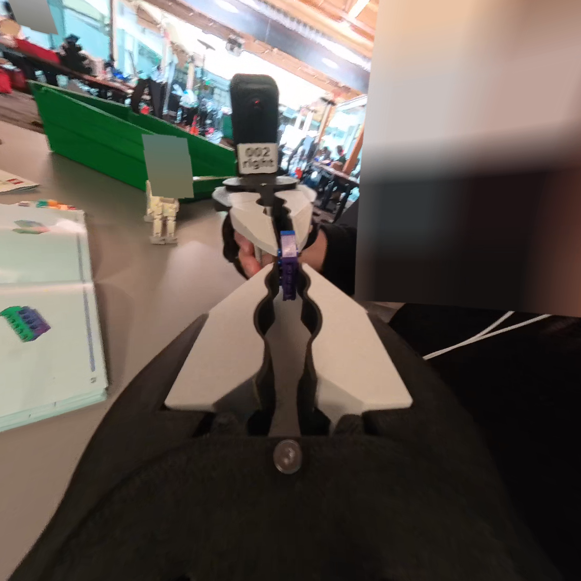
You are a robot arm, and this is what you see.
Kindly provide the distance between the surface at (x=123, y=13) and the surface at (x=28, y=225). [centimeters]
759.1 centimeters

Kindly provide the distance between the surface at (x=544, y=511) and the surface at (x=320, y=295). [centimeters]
18.9 centimeters

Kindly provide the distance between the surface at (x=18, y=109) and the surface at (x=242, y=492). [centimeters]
578.8 centimeters

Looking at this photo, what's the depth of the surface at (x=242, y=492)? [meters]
0.045 meters

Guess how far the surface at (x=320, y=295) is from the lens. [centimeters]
10.5 centimeters

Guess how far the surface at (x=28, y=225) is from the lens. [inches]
8.7 inches

